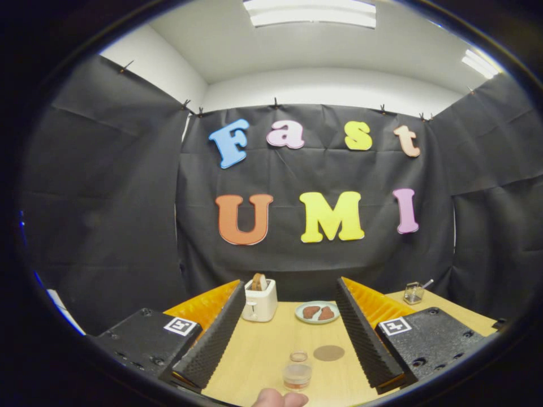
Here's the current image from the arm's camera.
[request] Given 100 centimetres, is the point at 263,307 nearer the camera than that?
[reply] Yes.
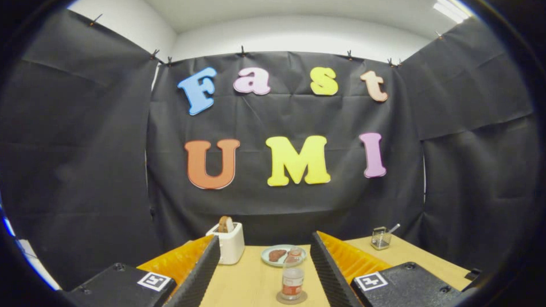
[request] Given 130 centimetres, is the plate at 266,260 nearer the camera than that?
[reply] Yes.
